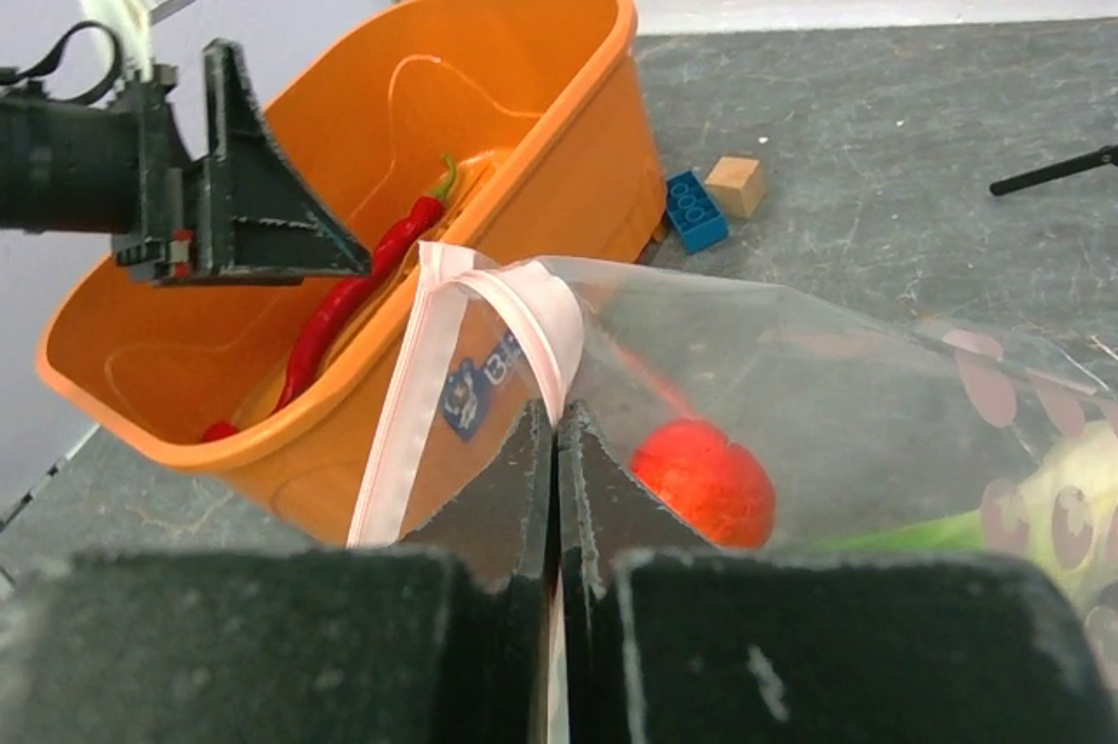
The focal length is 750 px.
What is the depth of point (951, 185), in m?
0.481
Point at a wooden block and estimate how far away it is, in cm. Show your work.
Pixel: (734, 183)
Edge pixels: (721, 209), (752, 160)
Size in the image = sqrt((752 - 721)^2 + (209 - 160)^2) = 58 px
Actual size ≈ 3.9 cm
Distance = focal length * actual size / size in the image = 750 * 3.9 / 58 = 50.4 cm
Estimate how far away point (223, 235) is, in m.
0.313
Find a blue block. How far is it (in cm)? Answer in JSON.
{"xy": [699, 221], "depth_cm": 51.6}
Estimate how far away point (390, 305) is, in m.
0.340
